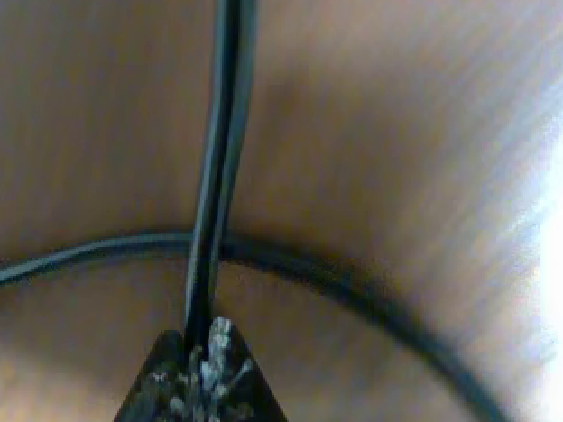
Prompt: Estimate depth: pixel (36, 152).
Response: About 9.4 cm from the camera.

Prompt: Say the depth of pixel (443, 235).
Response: Roughly 8.4 cm.

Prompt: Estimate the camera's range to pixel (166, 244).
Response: Approximately 9.4 cm.

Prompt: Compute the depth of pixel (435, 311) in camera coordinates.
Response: Looks like 8.8 cm.

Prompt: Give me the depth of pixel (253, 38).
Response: It's about 8.0 cm away.

